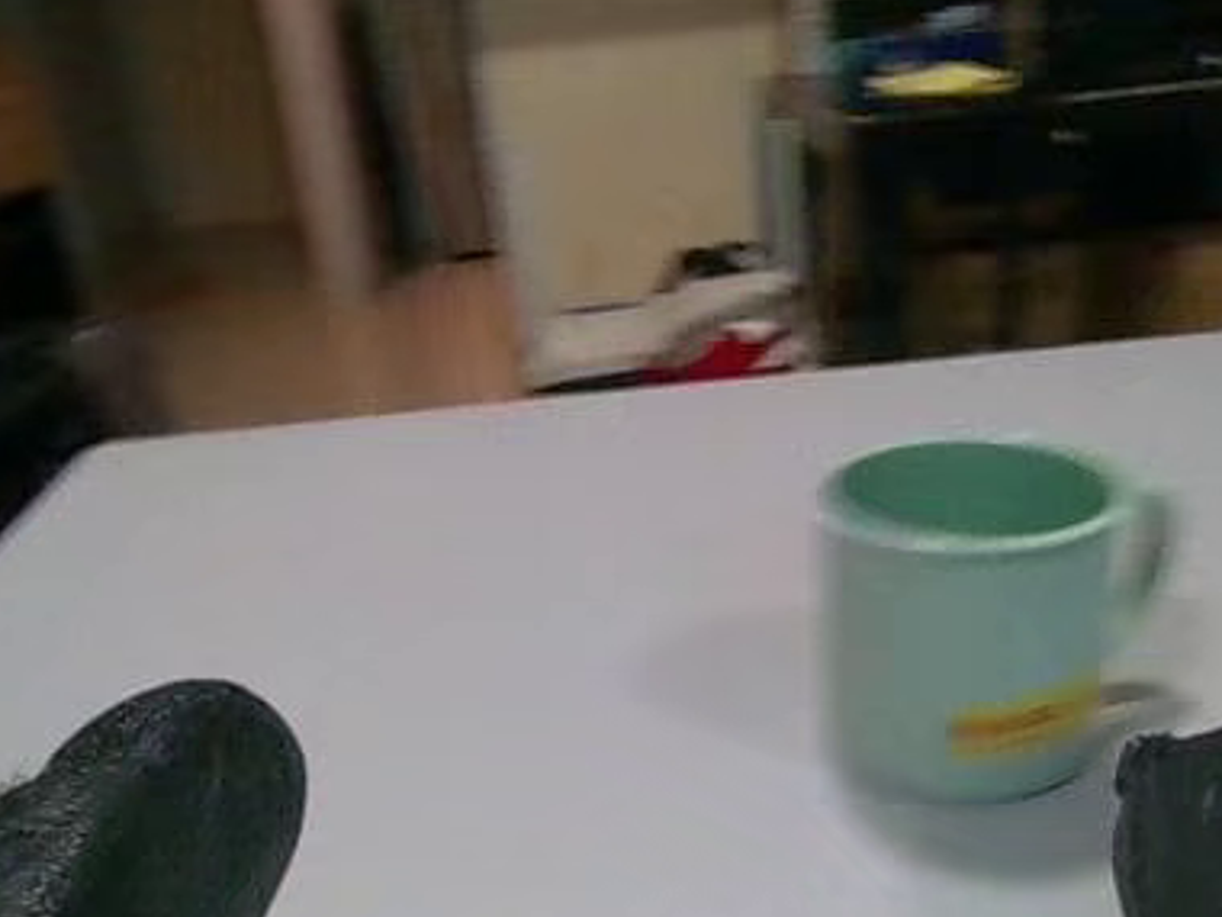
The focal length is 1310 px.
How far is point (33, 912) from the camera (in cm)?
6.6
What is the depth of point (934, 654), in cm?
32.6
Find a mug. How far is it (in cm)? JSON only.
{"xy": [972, 616], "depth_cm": 31.8}
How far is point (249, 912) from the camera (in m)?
0.093
